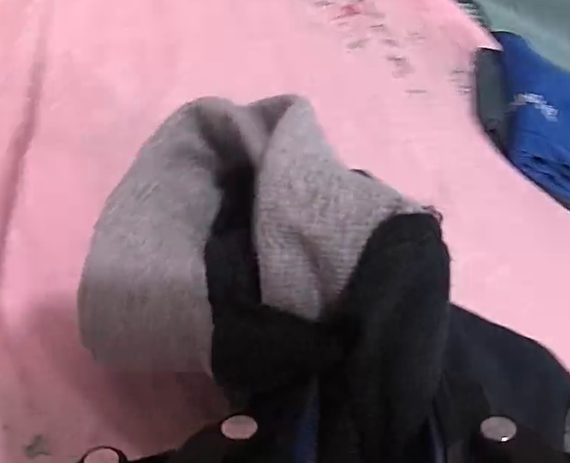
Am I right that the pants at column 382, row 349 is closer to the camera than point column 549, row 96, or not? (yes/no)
Yes

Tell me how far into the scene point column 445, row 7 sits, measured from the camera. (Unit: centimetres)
53.1 centimetres

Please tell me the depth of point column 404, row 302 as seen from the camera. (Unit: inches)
3.6 inches

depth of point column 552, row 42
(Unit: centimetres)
56.3 centimetres

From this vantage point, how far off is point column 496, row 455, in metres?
0.066 metres

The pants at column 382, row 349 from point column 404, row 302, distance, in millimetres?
11 millimetres

